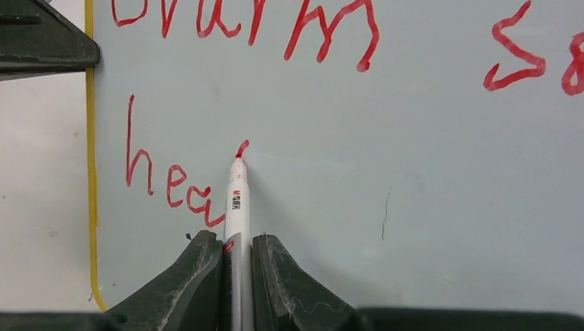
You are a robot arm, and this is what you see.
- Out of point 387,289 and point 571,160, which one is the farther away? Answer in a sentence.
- I think point 387,289.
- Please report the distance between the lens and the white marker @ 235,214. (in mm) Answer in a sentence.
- The white marker @ 235,214 sits about 158 millimeters away.
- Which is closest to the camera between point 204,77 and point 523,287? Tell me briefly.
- Point 523,287.
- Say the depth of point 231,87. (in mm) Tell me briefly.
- Approximately 208 millimeters.
